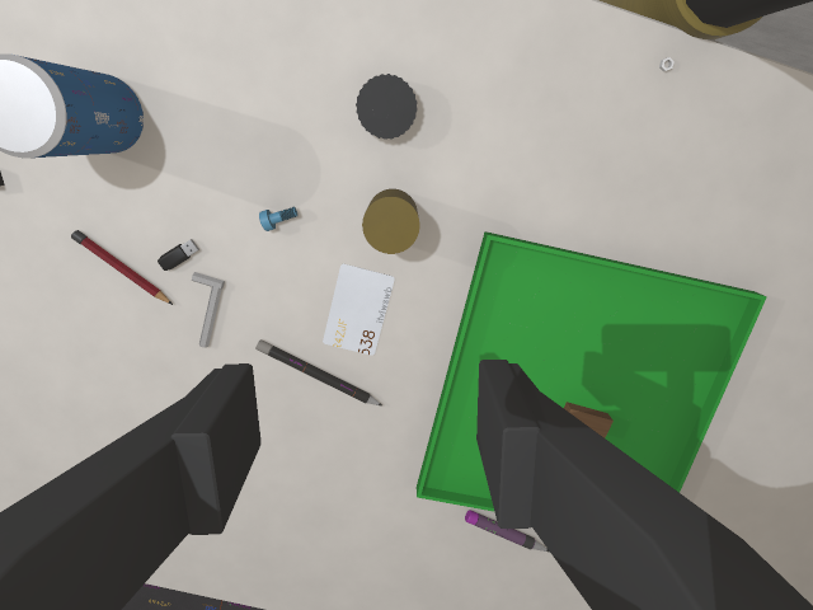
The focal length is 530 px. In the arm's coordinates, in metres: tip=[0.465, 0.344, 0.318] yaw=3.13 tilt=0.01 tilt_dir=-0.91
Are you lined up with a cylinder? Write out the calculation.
Cylinder: at (391, 221)
Going straight down, the gripper lands at: (390, 229)
Gap right in the picture ≈ 0.001 m
Gap up in the picture ≈ 0.006 m
Picture right, in the arm's axes = (cos(yaw), sin(yaw)) = (cos(3.13), sin(3.13)) = (-1.000, 0.012)
Picture up, in the arm's axes = (-sin(yaw), cos(yaw)) = (-0.012, -1.000)
Move = gap right × picture right + gap up × picture up = 0.001 × (-1.000, 0.012) + 0.006 × (-0.012, -1.000) = (-0.001, -0.006) m
Goal = tip + move = (0.465, 0.344) + (-0.001, -0.006) = (0.464, 0.338) m
Distance to move = √((-0.001)² + (-0.006)²) = 0.006 m
Lined up (within 0.02 m)? 0.006 < 0.02, so yes
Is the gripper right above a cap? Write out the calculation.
Cap: at (386, 106)
Going straight down, the gripper lands at: (390, 229)
Gap right in the picture ≈ -0.002 m
Gap up in the picture ≈ 0.097 m
Picture right, in the arm's axes = (cos(yaw), sin(yaw)) = (cos(3.13), sin(3.13)) = (-1.000, 0.012)
Picture up, in the arm's axes = (-sin(yaw), cos(yaw)) = (-0.012, -1.000)
Move = gap right × picture right + gap up × picture up = -0.002 × (-1.000, 0.012) + 0.097 × (-0.012, -1.000) = (0.001, -0.097) m
Goal = tip + move = (0.465, 0.344) + (0.001, -0.097) = (0.466, 0.247) m
Distance to move = √(0.001² + (-0.097)²) = 0.097 m
Lined up (within 0.02 m)? 0.097 ≥ 0.02, so no
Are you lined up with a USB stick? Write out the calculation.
USB stick: at (177, 256)
Going straight down, the gripper lands at: (390, 229)
Gap right in the picture ≈ -0.203 m
Gap up in the picture ≈ -0.032 m
Picture right, in the arm's axes = (cos(yaw), sin(yaw)) = (cos(3.13), sin(3.13)) = (-1.000, 0.012)
Picture up, in the arm's axes = (-sin(yaw), cos(yaw)) = (-0.012, -1.000)
Move = gap right × picture right + gap up × picture up = -0.203 × (-1.000, 0.012) + (-0.032) × (-0.012, -1.000) = (0.203, 0.030) m
Goal = tip + move = (0.465, 0.344) + (0.203, 0.030) = (0.668, 0.374) m
Distance to move = √(0.203² + 0.030²) = 0.205 m
Lined up (within 0.02 m)? 0.205 ≥ 0.02, so no
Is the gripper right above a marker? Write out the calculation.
Marker: at (315, 372)
Going straight down, the gripper lands at: (390, 229)
Gap right in the picture ≈ -0.080 m
Gap up in the picture ≈ -0.155 m
Picture right, in the arm's axes = (cos(yaw), sin(yaw)) = (cos(3.13), sin(3.13)) = (-1.000, 0.012)
Picture up, in the arm's axes = (-sin(yaw), cos(yaw)) = (-0.012, -1.000)
Move = gap right × picture right + gap up × picture up = -0.080 × (-1.000, 0.012) + (-0.155) × (-0.012, -1.000) = (0.082, 0.154) m
Goal = tip + move = (0.465, 0.344) + (0.082, 0.154) = (0.547, 0.498) m
Distance to move = √(0.082² + 0.154²) = 0.174 m
Lined up (within 0.02 m)? 0.174 ≥ 0.02, so no
